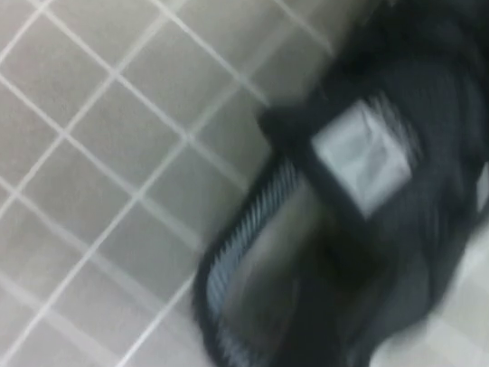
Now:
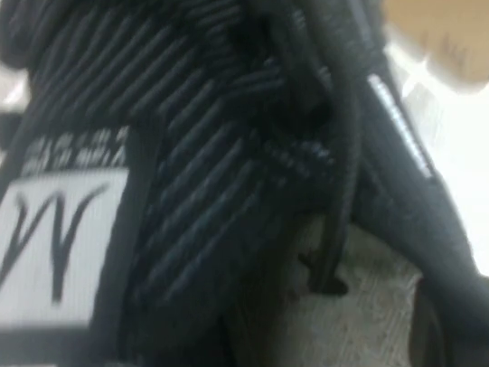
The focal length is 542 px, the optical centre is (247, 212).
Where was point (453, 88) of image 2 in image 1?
out of view
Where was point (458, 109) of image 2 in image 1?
out of view
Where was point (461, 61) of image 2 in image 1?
out of view
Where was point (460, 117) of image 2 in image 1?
out of view
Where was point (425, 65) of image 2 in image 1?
out of view
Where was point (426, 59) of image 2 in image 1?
out of view
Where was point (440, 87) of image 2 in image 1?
out of view
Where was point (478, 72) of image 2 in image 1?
out of view
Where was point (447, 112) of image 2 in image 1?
out of view
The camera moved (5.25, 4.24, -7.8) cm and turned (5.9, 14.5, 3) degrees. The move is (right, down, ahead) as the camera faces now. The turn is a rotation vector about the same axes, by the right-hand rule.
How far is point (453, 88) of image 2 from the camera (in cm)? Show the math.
Same point in image 1: out of view, so can't triangulate
Depth ≈ 38.3 cm
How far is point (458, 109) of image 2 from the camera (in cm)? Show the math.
Same point in image 1: out of view, so can't triangulate
Depth ≈ 38.4 cm
